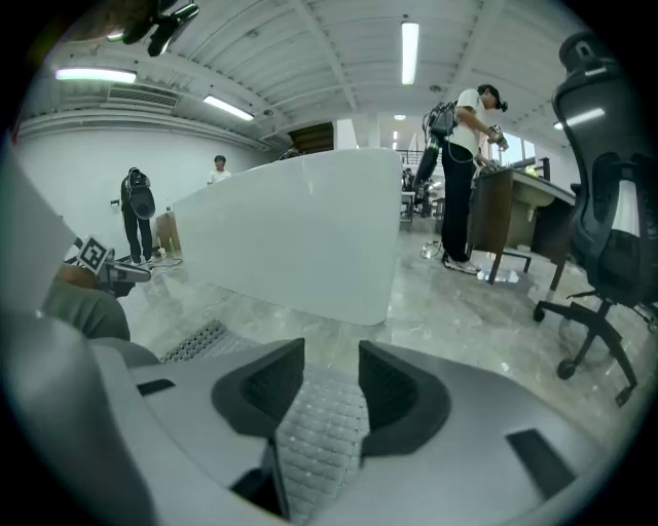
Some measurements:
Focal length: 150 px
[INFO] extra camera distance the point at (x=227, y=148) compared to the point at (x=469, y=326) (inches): 107
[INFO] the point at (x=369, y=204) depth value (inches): 16
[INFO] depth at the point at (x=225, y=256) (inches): 28
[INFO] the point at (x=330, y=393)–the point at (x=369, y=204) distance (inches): 20
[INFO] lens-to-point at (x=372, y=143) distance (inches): 112
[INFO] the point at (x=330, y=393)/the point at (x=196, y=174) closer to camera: point at (x=330, y=393)
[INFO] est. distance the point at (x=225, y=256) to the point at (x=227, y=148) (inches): 182
